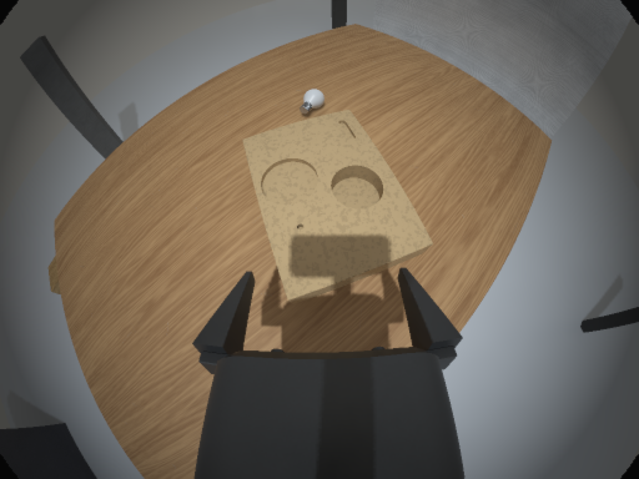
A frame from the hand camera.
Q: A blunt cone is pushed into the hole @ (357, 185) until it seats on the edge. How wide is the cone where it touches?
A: 0.046 metres
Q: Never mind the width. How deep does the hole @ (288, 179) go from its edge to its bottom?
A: 0.005 metres
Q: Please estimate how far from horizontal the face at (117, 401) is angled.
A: 0°
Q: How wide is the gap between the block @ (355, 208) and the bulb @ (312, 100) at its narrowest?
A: 0.030 metres
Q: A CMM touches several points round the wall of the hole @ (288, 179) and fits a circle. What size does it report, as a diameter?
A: 0.051 metres
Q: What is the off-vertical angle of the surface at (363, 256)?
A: 90°
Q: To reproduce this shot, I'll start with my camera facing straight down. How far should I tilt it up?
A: 22°
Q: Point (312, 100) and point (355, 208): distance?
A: 0.163 metres
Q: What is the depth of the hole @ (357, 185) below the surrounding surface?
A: 0.019 metres
